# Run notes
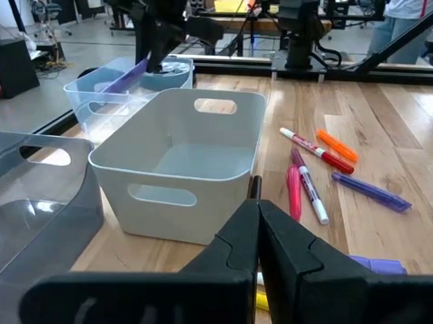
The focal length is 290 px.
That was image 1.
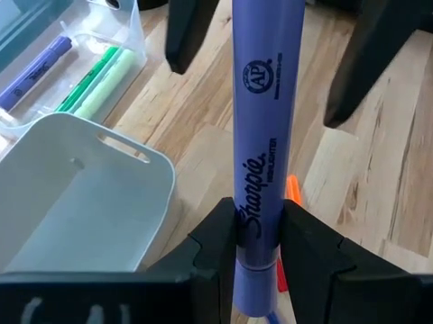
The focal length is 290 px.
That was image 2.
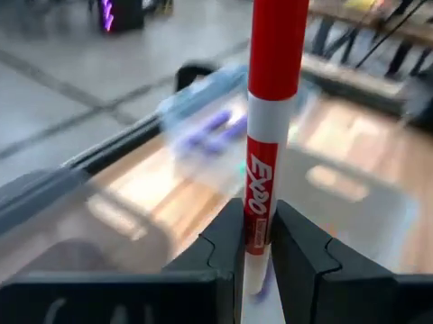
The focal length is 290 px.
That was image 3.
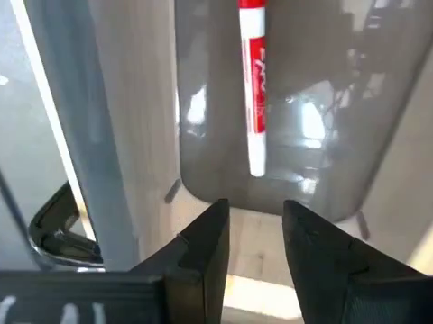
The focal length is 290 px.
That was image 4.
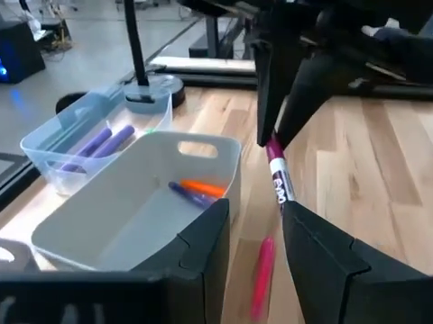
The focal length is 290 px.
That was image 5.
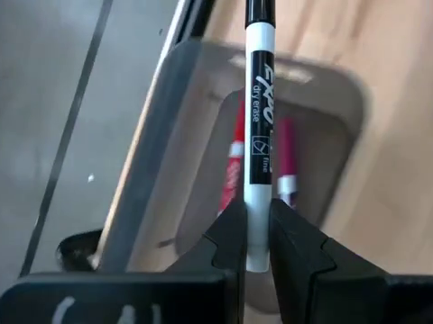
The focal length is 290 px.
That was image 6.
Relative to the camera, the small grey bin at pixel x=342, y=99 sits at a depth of 0.224 m.
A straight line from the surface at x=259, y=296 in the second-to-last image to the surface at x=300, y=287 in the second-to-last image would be 0.216 m long.
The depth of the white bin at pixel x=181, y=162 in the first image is 0.415 m.
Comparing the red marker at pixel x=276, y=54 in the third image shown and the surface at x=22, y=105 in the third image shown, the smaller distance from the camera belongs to the red marker at pixel x=276, y=54 in the third image shown.
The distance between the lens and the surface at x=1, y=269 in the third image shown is 0.259 m.
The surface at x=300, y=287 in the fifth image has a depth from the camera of 0.086 m.
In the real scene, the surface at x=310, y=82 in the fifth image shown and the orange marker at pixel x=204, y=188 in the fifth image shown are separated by 0.227 m, point to point.
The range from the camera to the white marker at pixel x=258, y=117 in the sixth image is 0.101 m.
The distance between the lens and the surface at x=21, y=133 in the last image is 2.000 m.
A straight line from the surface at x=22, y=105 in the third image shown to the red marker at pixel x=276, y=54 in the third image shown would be 2.537 m long.
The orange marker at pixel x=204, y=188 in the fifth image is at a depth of 0.387 m.
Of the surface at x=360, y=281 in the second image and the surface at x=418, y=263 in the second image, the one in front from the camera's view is the surface at x=360, y=281 in the second image.
